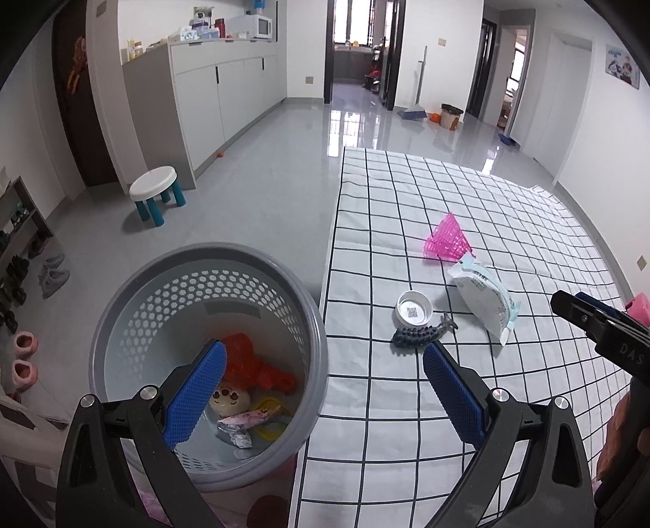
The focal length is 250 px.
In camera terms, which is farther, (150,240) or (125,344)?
(150,240)

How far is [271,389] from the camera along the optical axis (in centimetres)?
37.5

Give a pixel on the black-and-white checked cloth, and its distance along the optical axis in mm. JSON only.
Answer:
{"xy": [406, 195], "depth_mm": 394}

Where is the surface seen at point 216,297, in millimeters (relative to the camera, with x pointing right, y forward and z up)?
(-154, 327, -37)

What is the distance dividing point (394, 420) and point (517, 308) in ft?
0.661

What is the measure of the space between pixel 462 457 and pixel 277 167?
1.479m

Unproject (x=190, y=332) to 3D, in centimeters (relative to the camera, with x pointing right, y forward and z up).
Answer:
(-20.7, 33.3, -9.3)

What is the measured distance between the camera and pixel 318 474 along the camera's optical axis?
0.486 feet

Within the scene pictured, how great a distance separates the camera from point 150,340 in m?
0.271

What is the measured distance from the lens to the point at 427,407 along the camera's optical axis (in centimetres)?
18.6

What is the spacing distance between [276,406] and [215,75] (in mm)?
1620

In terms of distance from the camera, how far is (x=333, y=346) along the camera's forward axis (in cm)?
22.5

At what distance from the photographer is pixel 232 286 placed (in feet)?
1.023

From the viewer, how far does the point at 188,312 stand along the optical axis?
0.319 metres

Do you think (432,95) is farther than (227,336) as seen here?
Yes

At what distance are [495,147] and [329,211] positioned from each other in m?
2.576

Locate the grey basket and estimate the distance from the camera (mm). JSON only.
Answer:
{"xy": [122, 305], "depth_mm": 223}

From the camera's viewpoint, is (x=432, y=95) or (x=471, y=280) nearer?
(x=471, y=280)

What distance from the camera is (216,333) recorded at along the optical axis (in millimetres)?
363
